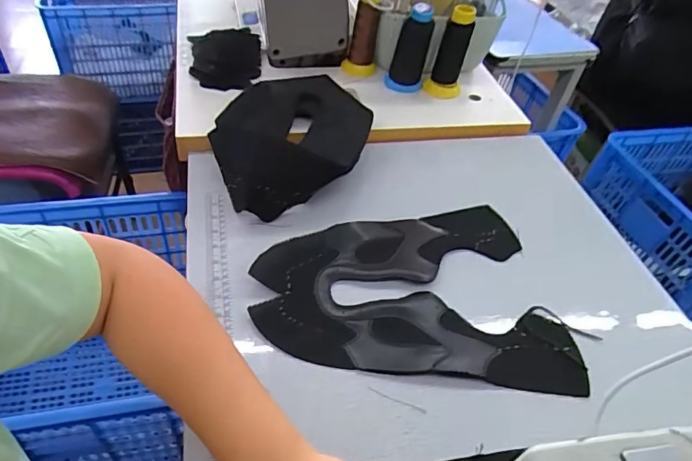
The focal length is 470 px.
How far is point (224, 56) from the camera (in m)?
0.775
